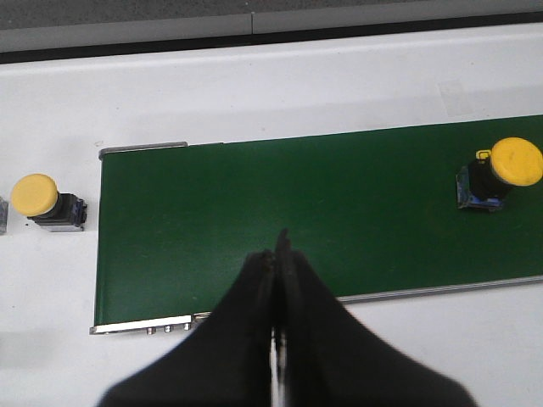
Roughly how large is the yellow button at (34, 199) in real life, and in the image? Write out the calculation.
Real size ≈ 3.6 cm
Endpoints: (30, 174), (37, 214)
Size in pixels = √((37 - 30)² + (214 - 174)²) = 41 px
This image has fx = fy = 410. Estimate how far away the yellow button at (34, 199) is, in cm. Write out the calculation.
Distance = focal length × real size / size in pixels = 410 × 3.6 / 41 = 36.0 cm
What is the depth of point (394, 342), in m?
0.388
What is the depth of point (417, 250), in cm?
35.0
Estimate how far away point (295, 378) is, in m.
0.079
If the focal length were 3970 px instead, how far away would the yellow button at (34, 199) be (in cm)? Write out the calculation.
Distance = focal length × real size / size in pixels = 3970 × 3.6 / 41 = 348.6 cm
